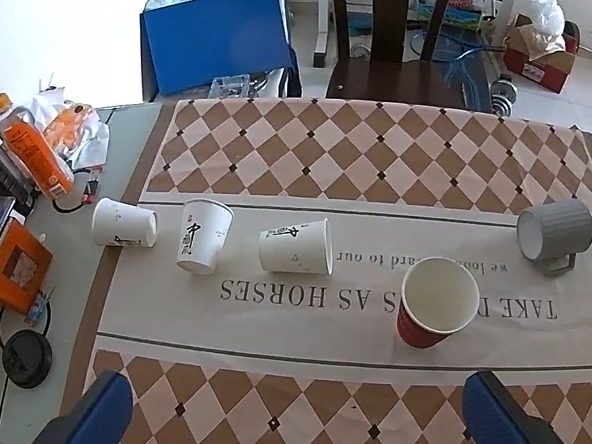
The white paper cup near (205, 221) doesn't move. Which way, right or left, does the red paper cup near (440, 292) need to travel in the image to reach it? left
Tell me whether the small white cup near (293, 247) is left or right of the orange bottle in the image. right
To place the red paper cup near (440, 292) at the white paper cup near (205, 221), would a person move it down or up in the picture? up
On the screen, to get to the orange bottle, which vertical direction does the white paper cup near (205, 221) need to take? up
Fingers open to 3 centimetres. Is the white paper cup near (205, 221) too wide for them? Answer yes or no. Yes.
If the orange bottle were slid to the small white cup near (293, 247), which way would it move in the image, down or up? down
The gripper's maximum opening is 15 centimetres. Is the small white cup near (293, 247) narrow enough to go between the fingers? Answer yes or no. Yes.
